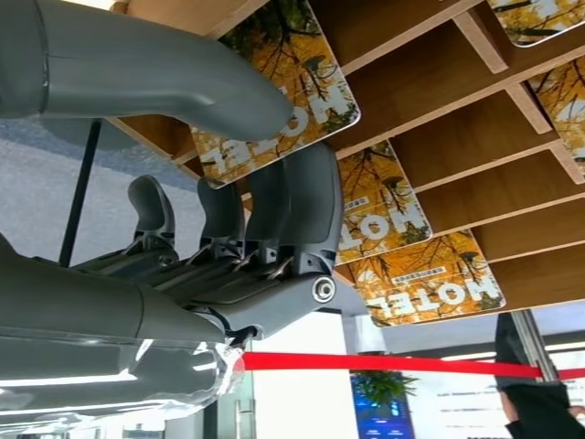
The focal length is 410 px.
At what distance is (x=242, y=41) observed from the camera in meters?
0.134

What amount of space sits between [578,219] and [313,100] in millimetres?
122

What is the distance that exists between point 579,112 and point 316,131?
81mm

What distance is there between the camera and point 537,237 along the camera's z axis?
172mm

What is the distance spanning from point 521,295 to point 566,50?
12.6 cm

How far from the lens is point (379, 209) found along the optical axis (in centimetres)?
15.6

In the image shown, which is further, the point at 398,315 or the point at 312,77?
the point at 398,315

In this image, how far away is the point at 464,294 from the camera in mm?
181

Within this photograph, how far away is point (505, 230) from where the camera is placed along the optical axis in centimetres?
17.9

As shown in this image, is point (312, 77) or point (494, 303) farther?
point (494, 303)

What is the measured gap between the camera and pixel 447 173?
0.148m

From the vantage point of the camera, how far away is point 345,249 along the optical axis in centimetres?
16.2

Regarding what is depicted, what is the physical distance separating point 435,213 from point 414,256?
2.9 centimetres

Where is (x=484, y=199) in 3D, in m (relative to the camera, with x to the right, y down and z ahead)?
(0.076, -0.008, 0.162)

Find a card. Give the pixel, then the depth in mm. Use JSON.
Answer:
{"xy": [316, 84], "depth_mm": 119}

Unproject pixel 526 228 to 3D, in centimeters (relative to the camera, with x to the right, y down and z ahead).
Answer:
(9.9, 0.4, 17.5)

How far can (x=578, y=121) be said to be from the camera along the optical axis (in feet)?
0.412

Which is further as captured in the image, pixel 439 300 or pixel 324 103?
pixel 439 300
